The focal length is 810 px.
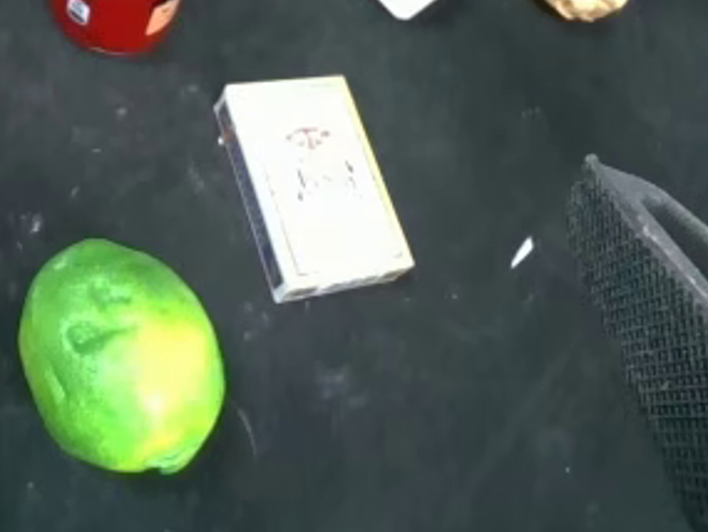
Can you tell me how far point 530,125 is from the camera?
1.478 ft

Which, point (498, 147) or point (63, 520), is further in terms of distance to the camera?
point (498, 147)

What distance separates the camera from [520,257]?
0.412 metres

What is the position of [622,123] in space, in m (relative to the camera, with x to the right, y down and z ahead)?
(0.148, -0.082, 0.485)

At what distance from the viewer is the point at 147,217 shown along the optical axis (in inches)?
12.82

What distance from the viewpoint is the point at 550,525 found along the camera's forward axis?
36.3 centimetres

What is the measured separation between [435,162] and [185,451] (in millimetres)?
212

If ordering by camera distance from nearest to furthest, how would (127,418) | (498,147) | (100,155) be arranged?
1. (127,418)
2. (100,155)
3. (498,147)

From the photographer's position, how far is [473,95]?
0.440m

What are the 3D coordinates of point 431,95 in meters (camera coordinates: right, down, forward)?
(0.038, -0.088, 0.426)

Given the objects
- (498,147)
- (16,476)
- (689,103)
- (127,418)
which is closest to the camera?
(127,418)

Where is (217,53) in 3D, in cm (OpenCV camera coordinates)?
(-6.5, -10.1, 37.2)

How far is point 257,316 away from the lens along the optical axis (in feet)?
1.092

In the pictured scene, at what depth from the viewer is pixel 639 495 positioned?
39.1cm

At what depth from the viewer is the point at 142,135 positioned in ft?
1.108

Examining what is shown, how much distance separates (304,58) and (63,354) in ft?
0.699

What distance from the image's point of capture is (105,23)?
0.327m

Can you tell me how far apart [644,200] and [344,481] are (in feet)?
0.767

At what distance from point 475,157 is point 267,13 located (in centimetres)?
12.9

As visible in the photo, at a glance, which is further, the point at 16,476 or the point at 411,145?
the point at 411,145

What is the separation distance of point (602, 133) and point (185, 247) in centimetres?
26.0

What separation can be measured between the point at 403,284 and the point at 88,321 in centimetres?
16.8

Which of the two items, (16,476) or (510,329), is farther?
(510,329)
